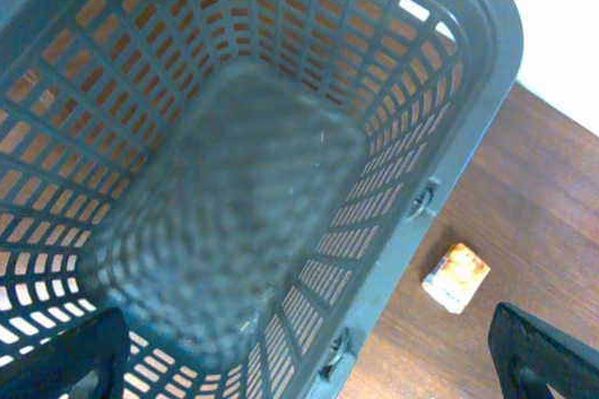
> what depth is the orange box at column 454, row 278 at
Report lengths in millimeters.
~472 millimeters
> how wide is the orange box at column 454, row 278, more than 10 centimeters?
No
